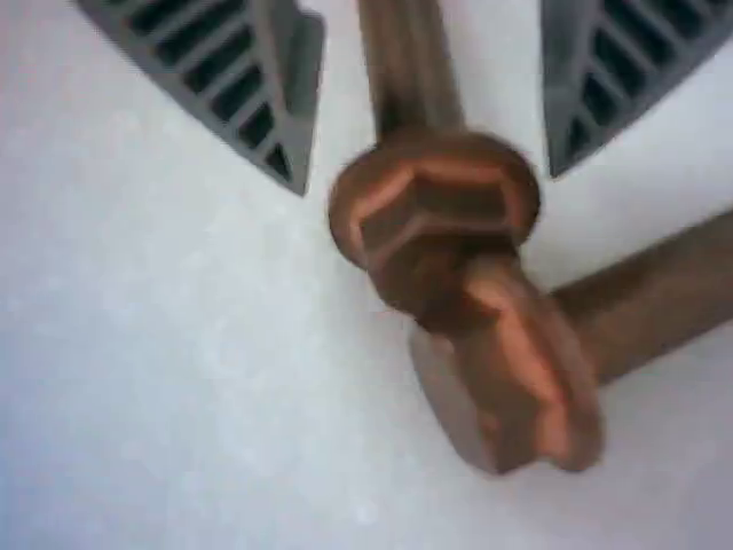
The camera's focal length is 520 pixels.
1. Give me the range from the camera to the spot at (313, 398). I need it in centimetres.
17.4 centimetres
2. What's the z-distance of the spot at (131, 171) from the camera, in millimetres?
133 millimetres
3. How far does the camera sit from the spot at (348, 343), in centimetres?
16.3 centimetres
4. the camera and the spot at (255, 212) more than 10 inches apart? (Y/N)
N
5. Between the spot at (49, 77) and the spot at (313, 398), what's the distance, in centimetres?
11.7 centimetres
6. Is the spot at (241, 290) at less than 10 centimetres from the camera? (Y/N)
N
